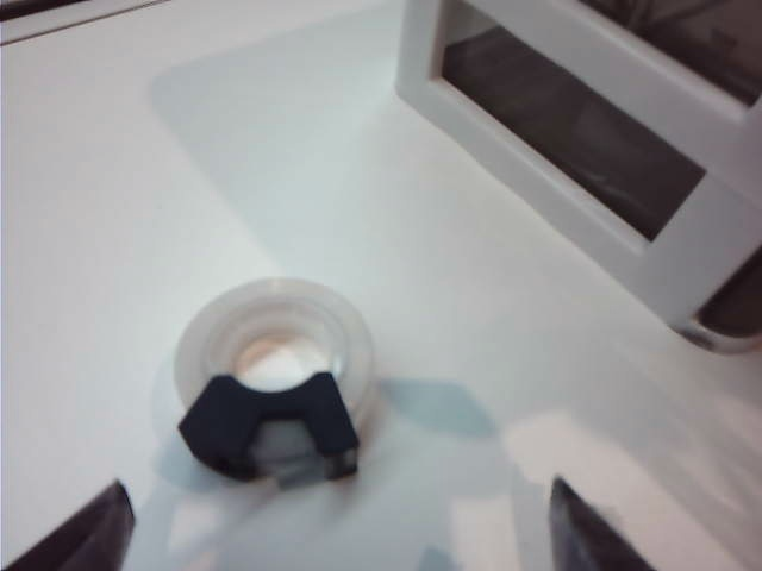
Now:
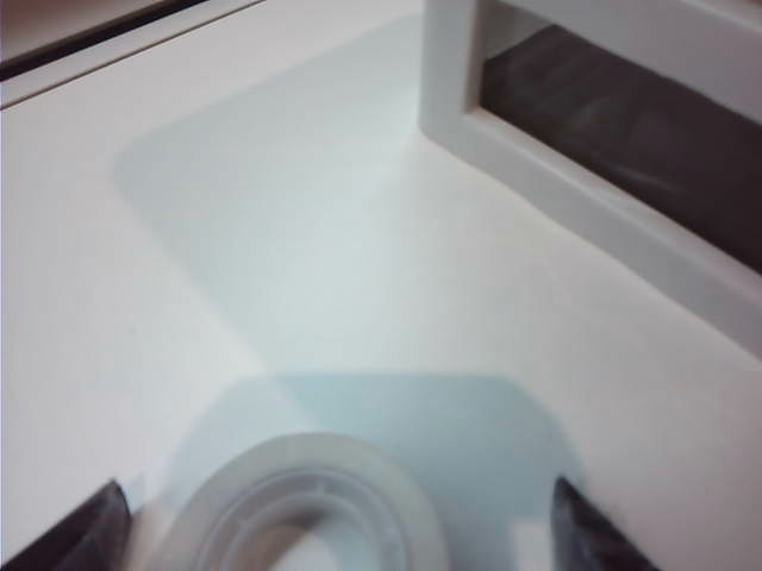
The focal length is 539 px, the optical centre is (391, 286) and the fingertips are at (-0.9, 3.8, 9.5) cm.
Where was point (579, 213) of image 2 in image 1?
[506, 166]
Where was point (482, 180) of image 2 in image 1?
[439, 135]
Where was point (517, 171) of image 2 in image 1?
[464, 130]
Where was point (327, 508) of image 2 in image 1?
[297, 327]
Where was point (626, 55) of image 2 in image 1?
[548, 56]
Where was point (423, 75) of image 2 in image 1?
[400, 47]
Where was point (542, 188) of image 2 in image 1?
[482, 145]
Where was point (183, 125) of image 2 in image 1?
[199, 66]
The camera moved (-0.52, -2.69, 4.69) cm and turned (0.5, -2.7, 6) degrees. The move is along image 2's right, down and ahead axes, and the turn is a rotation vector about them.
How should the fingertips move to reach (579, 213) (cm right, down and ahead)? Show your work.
Match in image 1: (506, 166)
Lens distortion: small
With the camera's turn undone = (506, 166) rotated by (-0.5, 2.7, -6) degrees = (519, 157)
Parallax in x = 519 − 579 = -60 px
Pixels from centre = 519 − 391 = 128 px
Depth = (focal length × move right − pixels from centre × move ahead) / parallax = (539 × (-0.52) − 128 × 4.69) / (-60) = (-280.28 − 600.32) / (-60) = -880.6 / (-60) = 14.7 cm
Right of the camera = (x − centre x) × depth / focal length = (579 − 391) × 14.7 / 539 = 5.1 cm
Down from the camera = (y − centre y) × depth / focal length = (213 − 286) × 14.7 / 539 = -2.0 cm
Offset = (right, down, depth) − fingertips = (5.1, -2.0, 14.7) − (-0.9, 3.8, 9.5) = (6.0, -5.8, 5.2) cm
Between the fingers? no
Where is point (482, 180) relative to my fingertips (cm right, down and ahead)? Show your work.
Match in image 1: (439, 135)
Lens distortion: small
With the camera's turn undone = (439, 135) rotated by (-0.5, 2.7, -6) degrees = (449, 134)
Parallax in y = 134 − 180 = -46 px
Pixels from centre = 134 − 286 = -152 px
Depth = (focal length × move down − pixels from centre × move ahead) / parallax = (539 × (-2.69) − (-152) × 4.69) / (-46) = (-1449.91 − (-712.88)) / (-46) = -737.03 / (-46) = 16.0 cm
Right of the camera = (x − centre x) × depth / focal length = (482 − 391) × 16.0 / 539 = 2.7 cm
Down from the camera = (y − centre y) × depth / focal length = (180 − 286) × 16.0 / 539 = -3.1 cm
Offset = (right, down, depth) − fingertips = (2.7, -3.1, 16.0) − (-0.9, 3.8, 9.5) = (3.6, -6.9, 6.5) cm
Between the fingers? no
